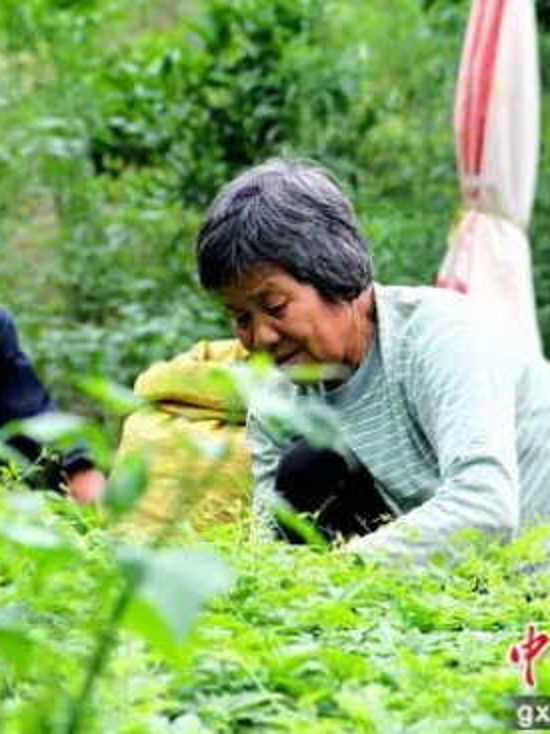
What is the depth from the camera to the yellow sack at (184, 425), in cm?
792.0
